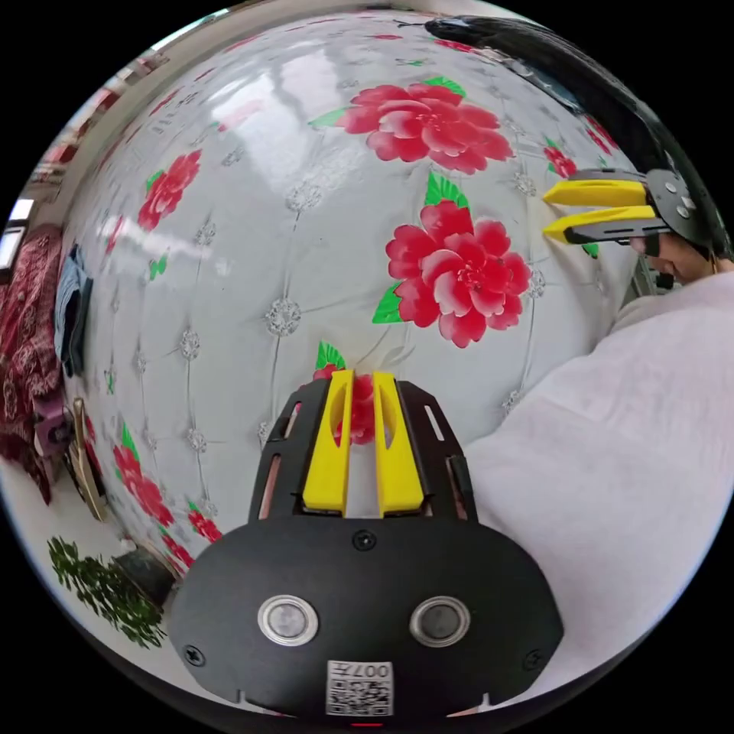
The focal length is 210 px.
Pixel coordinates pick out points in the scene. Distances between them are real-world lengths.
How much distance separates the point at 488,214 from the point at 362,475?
29.2 centimetres

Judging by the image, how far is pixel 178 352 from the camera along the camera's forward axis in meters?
0.194

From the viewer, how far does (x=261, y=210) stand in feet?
0.554

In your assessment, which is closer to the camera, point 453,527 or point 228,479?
point 453,527

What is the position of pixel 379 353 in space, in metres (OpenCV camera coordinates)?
(0.009, -0.017, 0.186)

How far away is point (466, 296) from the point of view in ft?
0.573

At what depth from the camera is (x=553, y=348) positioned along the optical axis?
176 mm

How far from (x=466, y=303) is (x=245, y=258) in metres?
0.219

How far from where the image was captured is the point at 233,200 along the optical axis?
167 mm

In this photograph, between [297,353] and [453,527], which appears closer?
[453,527]

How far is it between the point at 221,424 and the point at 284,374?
0.104 meters

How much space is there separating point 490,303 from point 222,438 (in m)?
0.316

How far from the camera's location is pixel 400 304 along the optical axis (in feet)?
0.587

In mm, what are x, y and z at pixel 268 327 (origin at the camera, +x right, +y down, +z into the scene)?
(-94, -43, 187)

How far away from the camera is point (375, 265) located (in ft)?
0.571

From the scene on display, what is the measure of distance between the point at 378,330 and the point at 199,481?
0.308 metres

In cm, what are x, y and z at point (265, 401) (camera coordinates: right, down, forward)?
(-10.3, 2.8, 19.9)

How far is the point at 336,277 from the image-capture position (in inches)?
6.99

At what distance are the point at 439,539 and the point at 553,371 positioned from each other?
0.225m

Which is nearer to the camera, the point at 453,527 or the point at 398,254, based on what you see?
the point at 453,527

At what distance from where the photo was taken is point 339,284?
0.178 m
